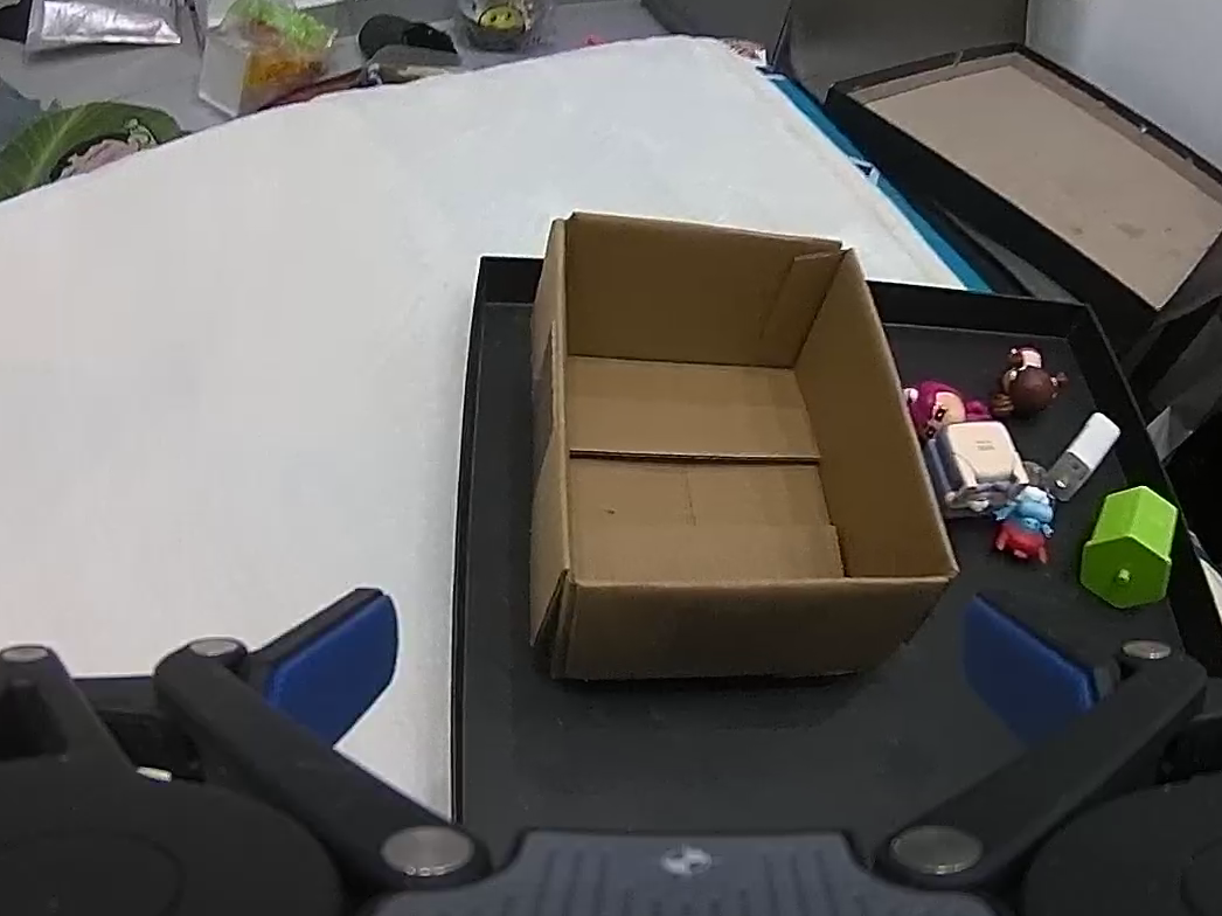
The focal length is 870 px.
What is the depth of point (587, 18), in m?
1.684
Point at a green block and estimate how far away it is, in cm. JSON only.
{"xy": [1130, 550], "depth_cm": 43.8}
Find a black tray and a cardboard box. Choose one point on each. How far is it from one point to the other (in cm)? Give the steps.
Black tray: pixel (851, 751), depth ≈ 37.9 cm
Cardboard box: pixel (734, 498), depth ≈ 44.7 cm
Gap across the image ≈ 12.5 cm
Depth gap = 44.7 - 37.9 = 6.8 cm
Straight-line distance = √(gap across the image² + depth gap²) = √(12.5² + 6.8²) = 14.2 cm
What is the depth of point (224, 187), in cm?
52.4
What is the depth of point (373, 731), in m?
0.339
